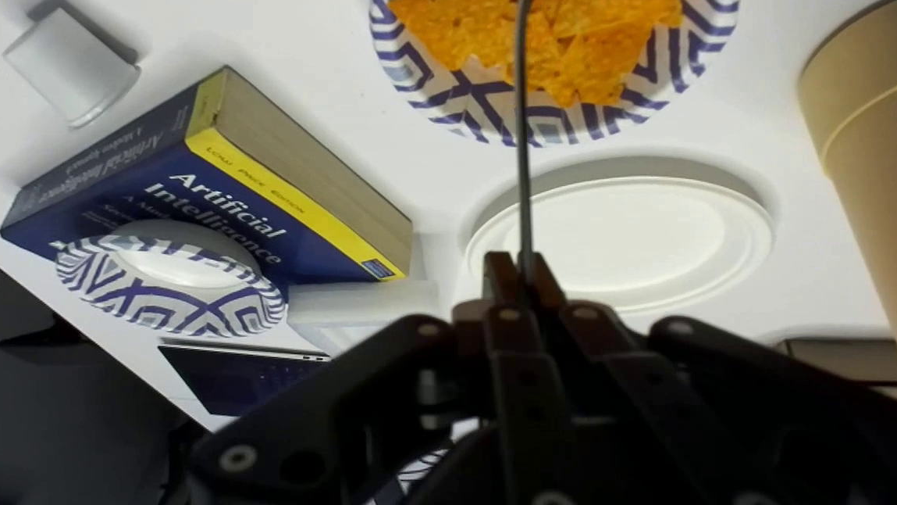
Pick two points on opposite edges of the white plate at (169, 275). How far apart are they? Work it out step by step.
True span ≈ 14.2 cm
Edges: (58, 254), (284, 299)
Span in the image = √((284 − 58)² + (299 − 254)²) = 230 px
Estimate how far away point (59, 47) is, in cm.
28.0
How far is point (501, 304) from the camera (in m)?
0.134
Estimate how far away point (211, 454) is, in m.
0.085
